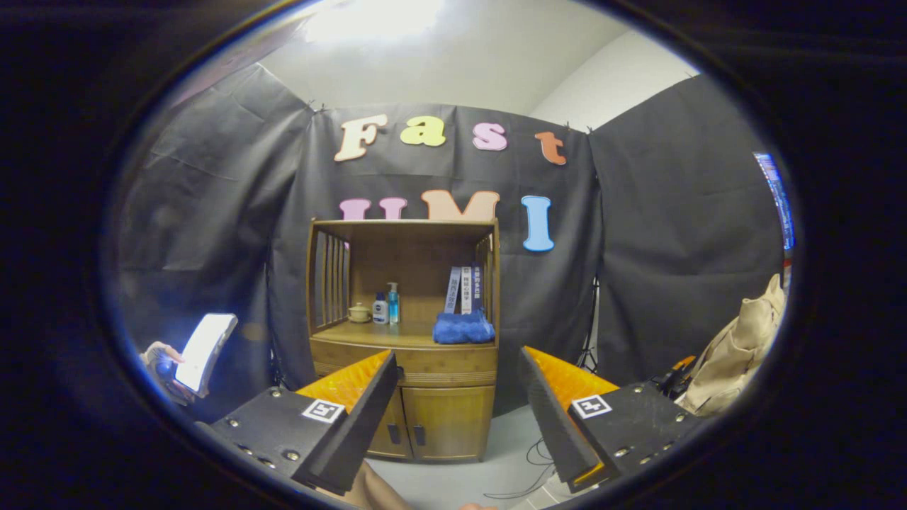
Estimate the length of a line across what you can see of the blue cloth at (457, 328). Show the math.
Real span ≈ 16.9 cm
Endpoints: (433, 331), (491, 324)
Apparent span = √((491 − 433)² + (331 − 324)²) = 58 px
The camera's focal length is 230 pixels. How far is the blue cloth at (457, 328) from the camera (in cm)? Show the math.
Distance from the camera = focal length × real span / apparent span = 230 × 16.9 / 58 = 67.0 cm
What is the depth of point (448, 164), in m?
1.07
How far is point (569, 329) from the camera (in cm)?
113.2
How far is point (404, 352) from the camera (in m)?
0.59
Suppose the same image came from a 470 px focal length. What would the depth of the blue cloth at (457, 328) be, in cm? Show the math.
Distance from the camera = focal length × real span / apparent span = 470 × 16.9 / 58 = 136.9 cm
